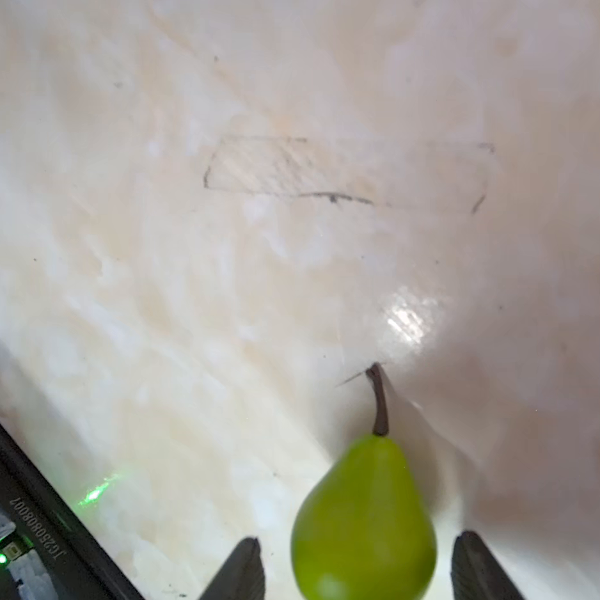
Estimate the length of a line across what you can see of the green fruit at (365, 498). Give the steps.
Real size ≈ 2.7 cm
Edges: (295, 522), (415, 483)
Size in pixels = √((415 − 295)² + (522 − 483)²) = 126 px
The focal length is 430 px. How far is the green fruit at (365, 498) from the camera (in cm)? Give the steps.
Distance = focal length × real size / size in pixels = 430 × 2.7 / 126 = 9.2 cm
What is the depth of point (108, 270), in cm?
13.5
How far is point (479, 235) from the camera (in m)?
0.083
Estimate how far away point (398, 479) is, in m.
0.092
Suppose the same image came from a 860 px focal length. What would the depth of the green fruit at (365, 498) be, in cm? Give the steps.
Distance = focal length × real size / size in pixels = 860 × 2.7 / 126 = 18.4 cm
